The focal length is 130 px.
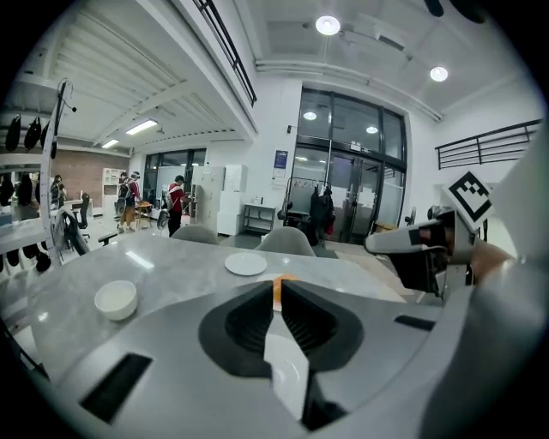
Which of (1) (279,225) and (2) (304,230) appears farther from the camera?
(1) (279,225)

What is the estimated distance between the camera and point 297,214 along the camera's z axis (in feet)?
10.796

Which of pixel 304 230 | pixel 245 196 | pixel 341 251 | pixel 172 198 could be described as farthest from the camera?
pixel 245 196

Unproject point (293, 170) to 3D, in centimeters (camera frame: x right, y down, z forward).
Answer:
(47.5, -126.6, 328.9)

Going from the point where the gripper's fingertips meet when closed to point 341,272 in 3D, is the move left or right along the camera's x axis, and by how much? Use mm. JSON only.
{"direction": "right", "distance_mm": 266}

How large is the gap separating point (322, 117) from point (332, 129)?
469 millimetres

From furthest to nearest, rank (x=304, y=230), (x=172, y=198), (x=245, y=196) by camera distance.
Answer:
1. (x=245, y=196)
2. (x=172, y=198)
3. (x=304, y=230)

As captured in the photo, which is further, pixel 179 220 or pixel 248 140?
pixel 248 140

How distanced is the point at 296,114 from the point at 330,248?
359.0cm

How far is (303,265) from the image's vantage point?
516mm

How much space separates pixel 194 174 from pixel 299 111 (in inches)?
129.19

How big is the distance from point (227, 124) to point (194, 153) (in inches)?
70.93

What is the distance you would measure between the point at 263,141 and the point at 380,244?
3.547 m

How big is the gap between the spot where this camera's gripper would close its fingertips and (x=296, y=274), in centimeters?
37.0

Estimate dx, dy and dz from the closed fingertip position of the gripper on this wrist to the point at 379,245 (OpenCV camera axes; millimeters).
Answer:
(139, -14, 43)

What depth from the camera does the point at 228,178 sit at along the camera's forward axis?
292.9cm

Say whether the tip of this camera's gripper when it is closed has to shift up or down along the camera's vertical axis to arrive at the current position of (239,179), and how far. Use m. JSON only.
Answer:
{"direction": "up", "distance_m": 0.952}

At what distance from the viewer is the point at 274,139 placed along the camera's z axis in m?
3.017

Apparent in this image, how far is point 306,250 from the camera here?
861 millimetres

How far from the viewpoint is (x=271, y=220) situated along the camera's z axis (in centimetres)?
315.4

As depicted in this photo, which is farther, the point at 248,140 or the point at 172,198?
the point at 248,140

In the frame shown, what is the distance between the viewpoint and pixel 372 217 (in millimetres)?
3218

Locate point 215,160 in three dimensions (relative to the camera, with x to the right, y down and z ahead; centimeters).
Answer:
(-165.6, -158.3, 322.0)

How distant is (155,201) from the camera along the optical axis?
3643 mm

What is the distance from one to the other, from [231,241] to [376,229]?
364.3 cm

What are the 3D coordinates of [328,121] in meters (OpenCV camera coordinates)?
(1.484, -2.752, 3.030)

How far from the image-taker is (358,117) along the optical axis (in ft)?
9.528
